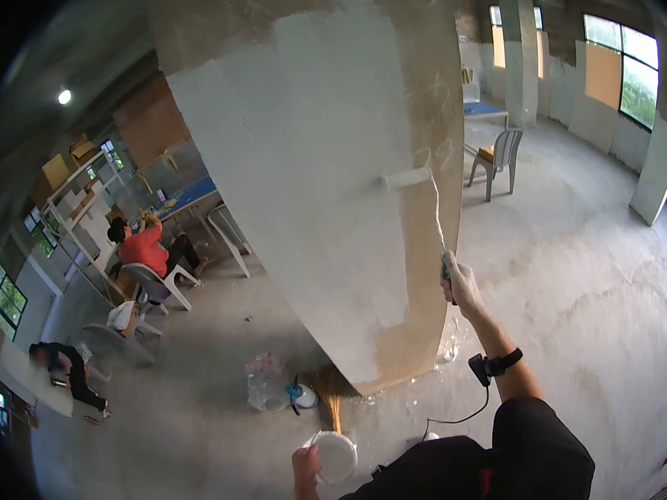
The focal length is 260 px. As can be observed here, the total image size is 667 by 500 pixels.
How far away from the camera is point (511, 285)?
5.551 feet

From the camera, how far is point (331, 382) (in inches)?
61.18

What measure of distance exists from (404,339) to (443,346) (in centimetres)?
70.3

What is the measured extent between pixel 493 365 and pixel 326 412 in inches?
52.50

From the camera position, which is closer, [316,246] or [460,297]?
[460,297]

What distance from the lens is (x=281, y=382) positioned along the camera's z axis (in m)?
1.484

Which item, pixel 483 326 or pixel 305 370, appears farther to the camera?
pixel 305 370

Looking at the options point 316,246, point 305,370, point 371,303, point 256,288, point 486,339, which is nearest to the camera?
point 486,339

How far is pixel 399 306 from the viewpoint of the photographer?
2.614ft

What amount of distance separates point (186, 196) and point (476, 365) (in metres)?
2.897

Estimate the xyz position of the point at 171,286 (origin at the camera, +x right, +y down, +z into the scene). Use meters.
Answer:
(-1.653, 0.337, 2.209)

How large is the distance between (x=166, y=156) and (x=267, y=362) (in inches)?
100.60

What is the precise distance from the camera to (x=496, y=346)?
0.373 metres

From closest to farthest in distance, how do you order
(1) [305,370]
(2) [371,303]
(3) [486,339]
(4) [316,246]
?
(3) [486,339] < (4) [316,246] < (2) [371,303] < (1) [305,370]

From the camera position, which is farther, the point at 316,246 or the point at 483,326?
the point at 316,246

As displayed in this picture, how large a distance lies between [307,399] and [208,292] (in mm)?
1666

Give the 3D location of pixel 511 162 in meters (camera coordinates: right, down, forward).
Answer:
(1.881, -0.987, 2.157)

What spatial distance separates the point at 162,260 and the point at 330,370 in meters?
1.872

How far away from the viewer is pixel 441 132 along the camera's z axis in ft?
1.442

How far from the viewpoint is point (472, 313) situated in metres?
0.415

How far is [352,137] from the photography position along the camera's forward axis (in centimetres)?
43.2

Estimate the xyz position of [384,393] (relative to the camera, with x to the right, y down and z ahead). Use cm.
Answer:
(30.7, 90.7, 141.8)

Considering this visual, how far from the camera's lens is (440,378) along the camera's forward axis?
54.44 inches
